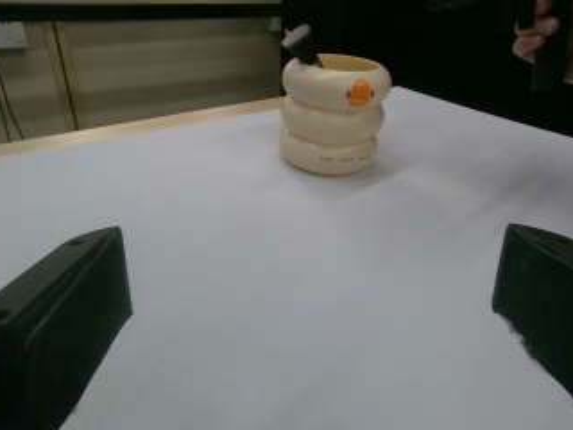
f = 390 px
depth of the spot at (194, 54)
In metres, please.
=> 1.611 metres
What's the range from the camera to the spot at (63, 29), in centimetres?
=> 127.1 centimetres
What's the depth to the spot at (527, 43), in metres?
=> 0.348 metres
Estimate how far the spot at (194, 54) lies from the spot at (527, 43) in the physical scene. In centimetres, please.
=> 149.2 centimetres
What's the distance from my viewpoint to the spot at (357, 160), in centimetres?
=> 37.5 centimetres
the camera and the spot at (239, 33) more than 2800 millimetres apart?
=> no
